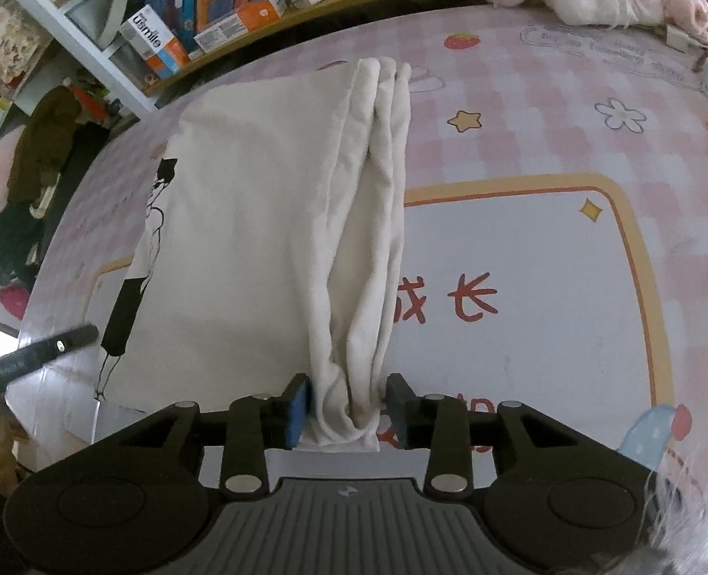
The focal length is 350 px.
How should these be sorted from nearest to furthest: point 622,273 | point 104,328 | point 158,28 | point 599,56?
point 622,273 < point 599,56 < point 104,328 < point 158,28

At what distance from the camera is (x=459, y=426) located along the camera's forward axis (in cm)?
7.7

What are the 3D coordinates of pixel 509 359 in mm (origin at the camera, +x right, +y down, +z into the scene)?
(74, 34, 153)

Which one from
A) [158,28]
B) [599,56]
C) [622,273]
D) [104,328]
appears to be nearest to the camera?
[622,273]

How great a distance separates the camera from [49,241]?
510 millimetres

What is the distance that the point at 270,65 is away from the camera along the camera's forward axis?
0.394m

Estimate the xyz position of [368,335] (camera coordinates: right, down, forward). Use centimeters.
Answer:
(0.6, 2.0, 14.9)

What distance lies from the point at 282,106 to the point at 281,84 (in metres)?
0.036

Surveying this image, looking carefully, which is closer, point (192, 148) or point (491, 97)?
point (491, 97)

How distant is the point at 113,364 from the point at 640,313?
34.7cm

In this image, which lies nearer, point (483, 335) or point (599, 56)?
point (483, 335)

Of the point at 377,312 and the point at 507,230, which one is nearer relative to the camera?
the point at 377,312

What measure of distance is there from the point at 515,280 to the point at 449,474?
0.440 feet

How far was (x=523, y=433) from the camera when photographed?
0.067 metres

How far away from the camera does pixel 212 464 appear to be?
0.592 feet

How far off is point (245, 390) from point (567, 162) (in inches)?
9.05

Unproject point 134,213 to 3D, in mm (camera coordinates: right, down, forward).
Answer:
(-266, -93, 358)

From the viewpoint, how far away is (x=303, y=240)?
0.173 m

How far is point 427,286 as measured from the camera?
0.605 ft

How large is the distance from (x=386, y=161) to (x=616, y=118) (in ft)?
0.599

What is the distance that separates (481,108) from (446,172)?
7.2cm

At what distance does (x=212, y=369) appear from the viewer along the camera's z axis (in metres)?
0.168

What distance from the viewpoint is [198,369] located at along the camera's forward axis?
0.562 feet
